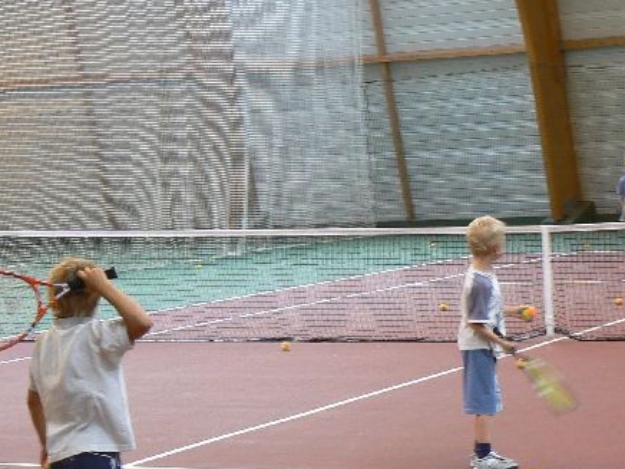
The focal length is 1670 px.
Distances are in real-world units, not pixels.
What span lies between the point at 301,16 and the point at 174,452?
1668 cm

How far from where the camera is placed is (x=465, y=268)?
21.1 m

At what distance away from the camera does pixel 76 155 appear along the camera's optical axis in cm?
2139

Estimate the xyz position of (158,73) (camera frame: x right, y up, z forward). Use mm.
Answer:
(-2071, 2157, 22426)

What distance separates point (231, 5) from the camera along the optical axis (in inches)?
928

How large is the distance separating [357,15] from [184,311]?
412 inches

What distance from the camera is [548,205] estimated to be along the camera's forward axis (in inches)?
1062

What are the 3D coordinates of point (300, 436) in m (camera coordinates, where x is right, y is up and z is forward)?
(-0.07, -1.14, 9.36)

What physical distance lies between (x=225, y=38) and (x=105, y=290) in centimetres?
1850

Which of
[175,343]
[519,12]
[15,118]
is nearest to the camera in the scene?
[175,343]

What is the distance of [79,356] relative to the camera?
17.6ft

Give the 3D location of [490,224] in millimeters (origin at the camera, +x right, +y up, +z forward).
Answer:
(858, 48, 8080)

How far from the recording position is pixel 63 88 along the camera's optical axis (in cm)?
2140

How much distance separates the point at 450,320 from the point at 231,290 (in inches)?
185

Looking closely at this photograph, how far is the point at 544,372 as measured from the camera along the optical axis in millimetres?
7697

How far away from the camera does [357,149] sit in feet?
85.8

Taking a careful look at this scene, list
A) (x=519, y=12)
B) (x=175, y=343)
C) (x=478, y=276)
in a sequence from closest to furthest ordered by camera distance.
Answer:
1. (x=478, y=276)
2. (x=175, y=343)
3. (x=519, y=12)

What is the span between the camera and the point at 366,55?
27.6 meters

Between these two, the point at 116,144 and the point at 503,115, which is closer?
the point at 116,144

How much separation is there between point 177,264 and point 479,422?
1557 cm

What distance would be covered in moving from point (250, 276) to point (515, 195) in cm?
697

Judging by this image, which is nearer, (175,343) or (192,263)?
(175,343)

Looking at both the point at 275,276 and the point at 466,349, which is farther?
the point at 275,276
